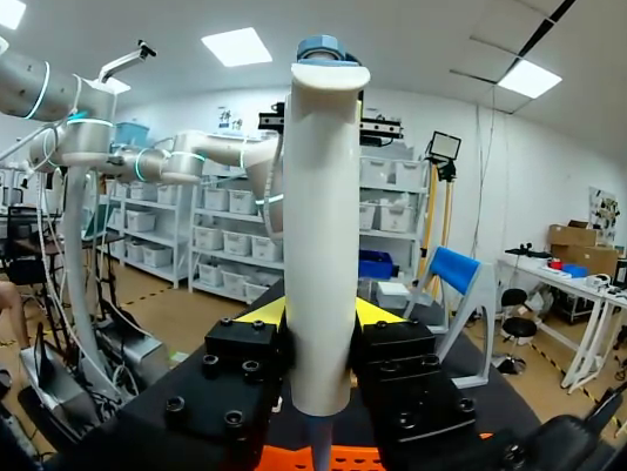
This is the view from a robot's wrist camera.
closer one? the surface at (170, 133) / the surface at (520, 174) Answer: The surface at (520, 174)
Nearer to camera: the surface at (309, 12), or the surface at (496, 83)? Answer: The surface at (309, 12)
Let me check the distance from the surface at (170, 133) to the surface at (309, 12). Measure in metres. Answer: 2.72m
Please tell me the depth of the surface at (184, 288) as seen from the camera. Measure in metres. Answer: 2.63m
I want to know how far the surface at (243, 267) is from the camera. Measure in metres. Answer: 2.72m
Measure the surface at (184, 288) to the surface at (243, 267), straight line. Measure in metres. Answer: 0.80m
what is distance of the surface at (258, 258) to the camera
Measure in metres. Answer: 2.38m
